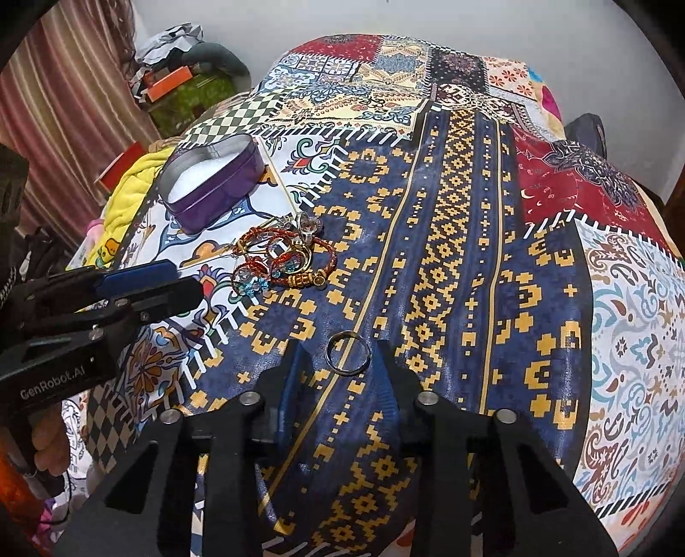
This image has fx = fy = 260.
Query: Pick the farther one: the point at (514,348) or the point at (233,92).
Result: The point at (233,92)
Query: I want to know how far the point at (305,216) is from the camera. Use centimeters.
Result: About 17.6 cm
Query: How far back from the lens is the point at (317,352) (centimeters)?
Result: About 12.3 cm
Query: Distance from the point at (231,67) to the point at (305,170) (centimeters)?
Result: About 165.3 cm
